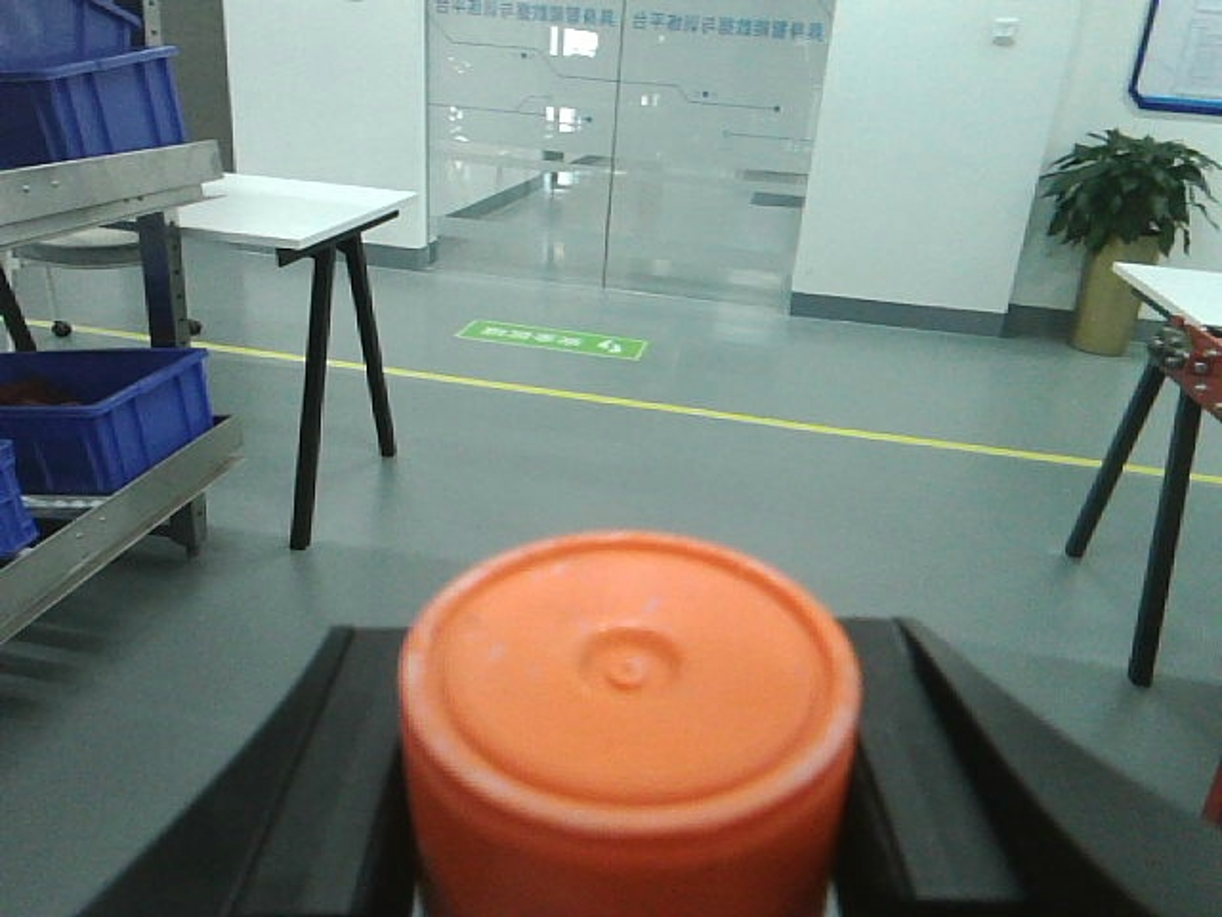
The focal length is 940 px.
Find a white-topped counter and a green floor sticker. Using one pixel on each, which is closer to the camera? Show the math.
White-topped counter: pixel (308, 209), depth ≈ 218.4 cm
Green floor sticker: pixel (550, 342), depth ≈ 380.2 cm
Depths: 218.4 < 380.2
Closer to the camera: white-topped counter
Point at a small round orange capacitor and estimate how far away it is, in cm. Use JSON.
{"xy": [629, 677], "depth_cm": 8.3}
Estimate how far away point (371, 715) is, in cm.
8.9
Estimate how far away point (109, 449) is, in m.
1.622
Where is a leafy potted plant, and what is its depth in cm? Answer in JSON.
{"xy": [1127, 213], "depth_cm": 396.2}
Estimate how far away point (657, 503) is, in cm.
251.5
